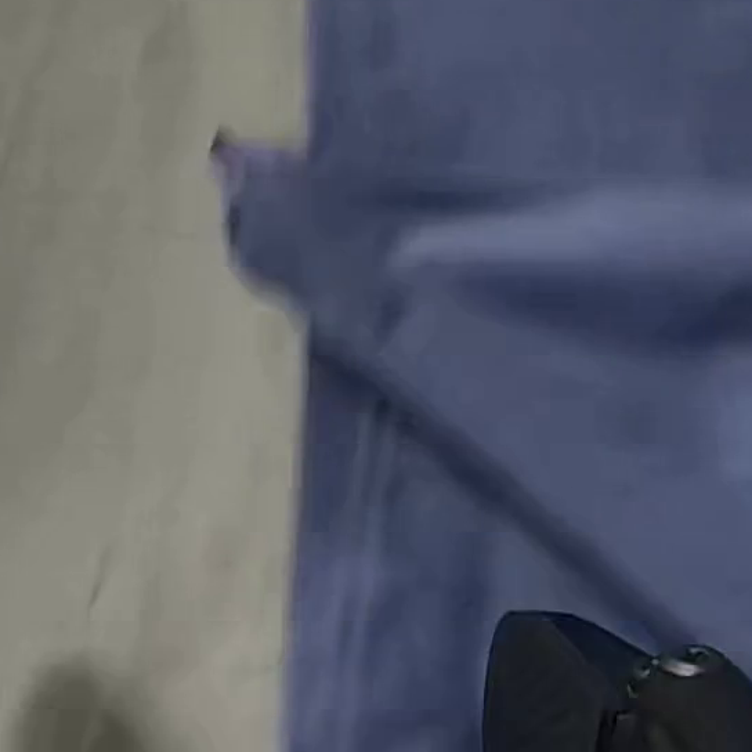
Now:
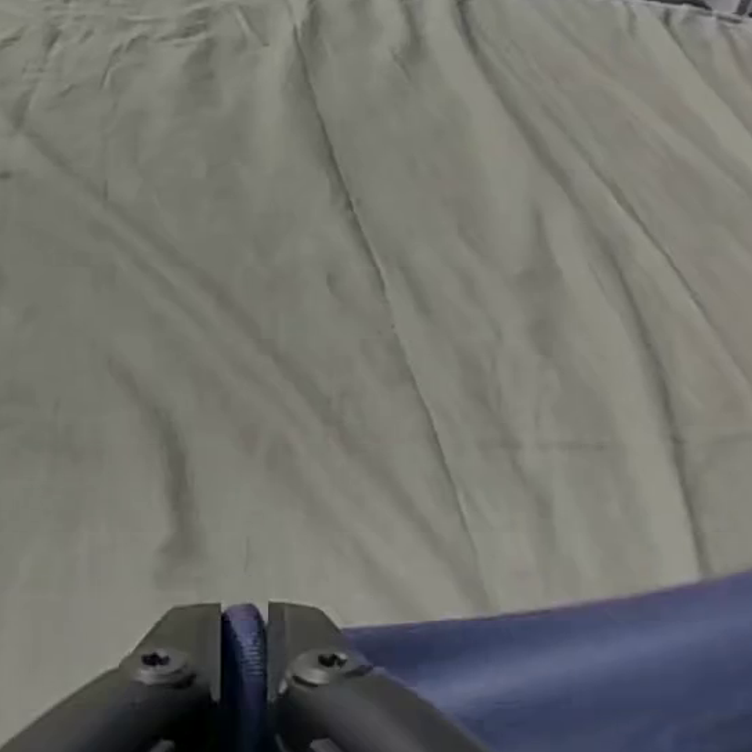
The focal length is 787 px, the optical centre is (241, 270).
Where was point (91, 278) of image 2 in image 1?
out of view
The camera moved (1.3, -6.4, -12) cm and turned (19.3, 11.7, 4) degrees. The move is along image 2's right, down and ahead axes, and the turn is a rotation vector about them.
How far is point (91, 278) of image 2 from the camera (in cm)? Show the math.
Match in image 1: out of view, so can't triangulate
Depth by eye ~ 40.1 cm
